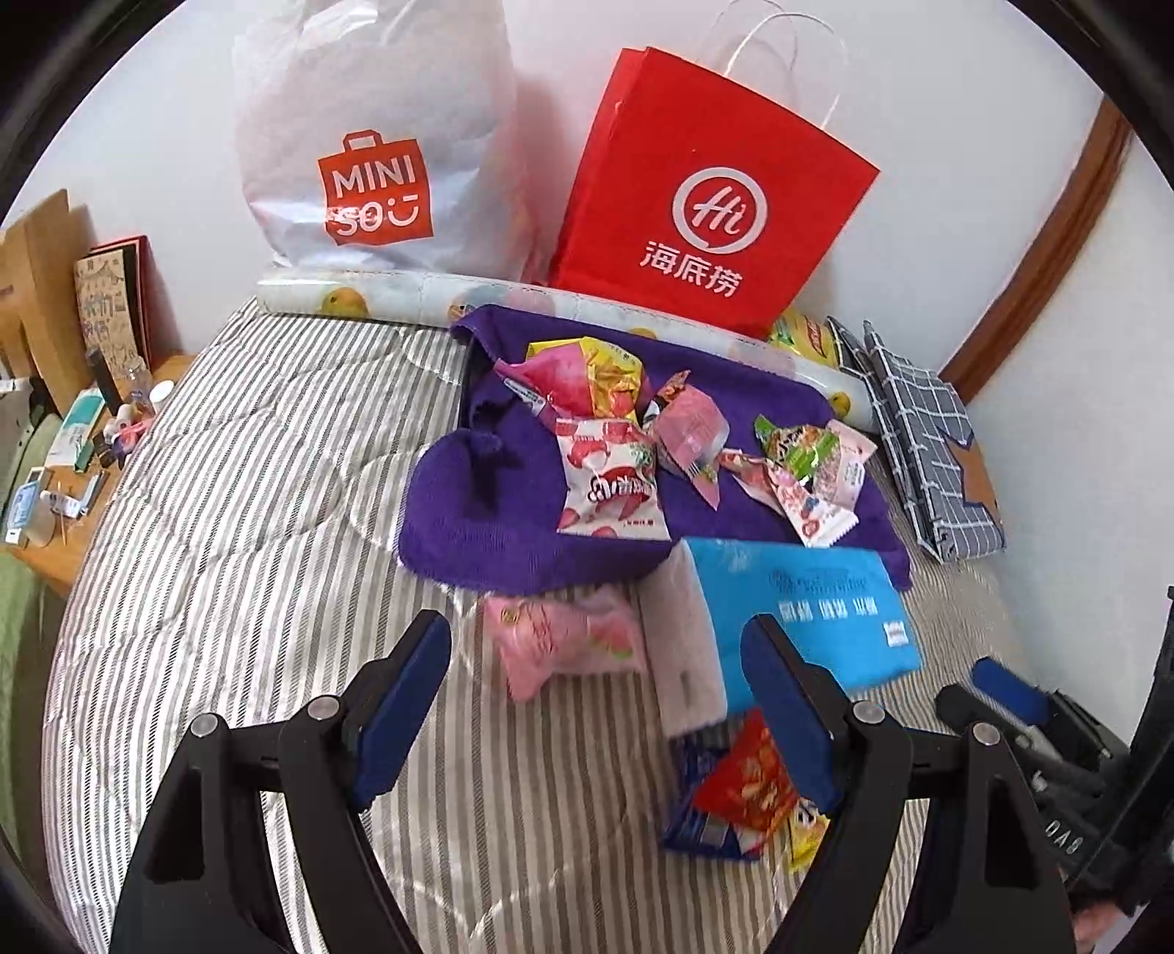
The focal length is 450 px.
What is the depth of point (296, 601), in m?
0.180
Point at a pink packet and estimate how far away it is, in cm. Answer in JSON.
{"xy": [593, 634], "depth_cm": 19.6}
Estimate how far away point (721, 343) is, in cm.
38.5
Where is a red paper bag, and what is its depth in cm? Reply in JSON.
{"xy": [706, 203], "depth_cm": 31.9}
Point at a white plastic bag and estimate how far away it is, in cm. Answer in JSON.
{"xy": [430, 166], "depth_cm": 24.5}
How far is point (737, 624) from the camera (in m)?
0.184
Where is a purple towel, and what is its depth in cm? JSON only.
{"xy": [491, 468], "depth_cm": 25.7}
